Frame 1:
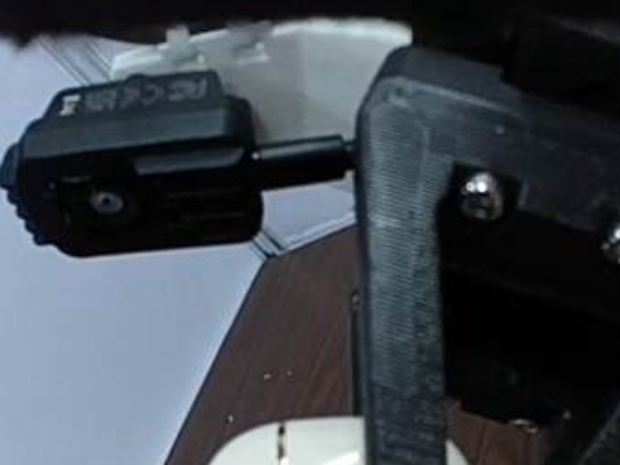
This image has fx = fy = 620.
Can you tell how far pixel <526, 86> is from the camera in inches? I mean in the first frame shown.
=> Roughly 3.4 in from the viewpoint.
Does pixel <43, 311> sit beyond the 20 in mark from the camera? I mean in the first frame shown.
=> yep
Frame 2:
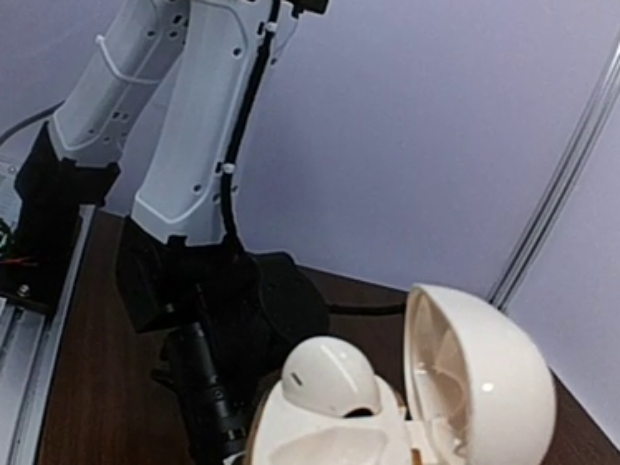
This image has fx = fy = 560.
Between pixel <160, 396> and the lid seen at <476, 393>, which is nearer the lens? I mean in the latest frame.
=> That would be the lid seen at <476, 393>.
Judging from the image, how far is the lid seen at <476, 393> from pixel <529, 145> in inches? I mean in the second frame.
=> ~35.7 in
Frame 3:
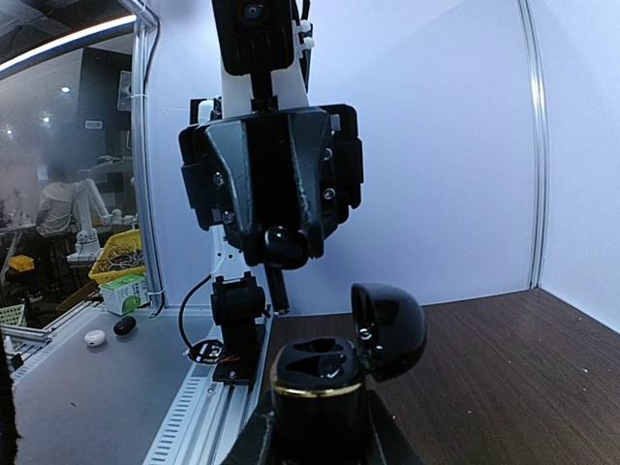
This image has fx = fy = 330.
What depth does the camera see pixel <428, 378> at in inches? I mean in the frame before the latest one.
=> About 3.4 in from the camera.
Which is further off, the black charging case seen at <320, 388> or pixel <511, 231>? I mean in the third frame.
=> Pixel <511, 231> is more distant.
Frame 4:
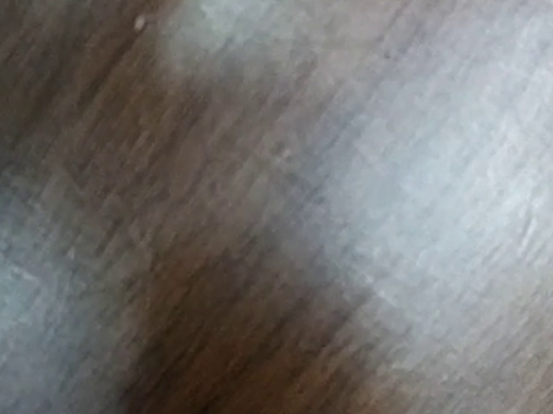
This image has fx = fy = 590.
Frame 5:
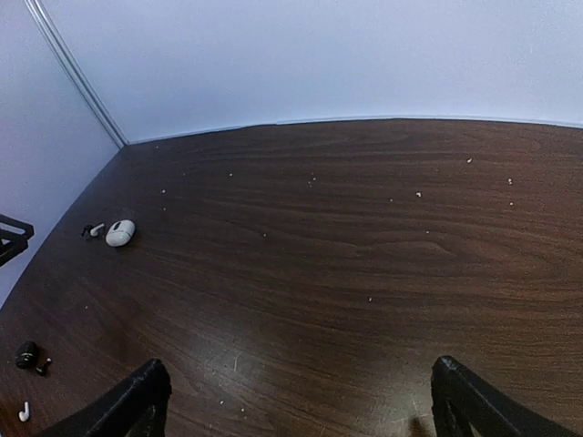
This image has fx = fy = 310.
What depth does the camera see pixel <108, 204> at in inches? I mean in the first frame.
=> Estimated at 4.9 in.
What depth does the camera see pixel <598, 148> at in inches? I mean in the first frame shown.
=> Estimated at 3.1 in.
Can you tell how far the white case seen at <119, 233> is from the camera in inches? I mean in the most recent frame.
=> Roughly 16.8 in.
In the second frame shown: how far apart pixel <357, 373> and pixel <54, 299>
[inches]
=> It comes to 18.9 in.
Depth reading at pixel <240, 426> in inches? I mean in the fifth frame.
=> I'd say 8.5 in.
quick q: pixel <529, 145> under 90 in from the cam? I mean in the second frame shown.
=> yep
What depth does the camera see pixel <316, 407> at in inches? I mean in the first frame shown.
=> 21.3 in, roughly.
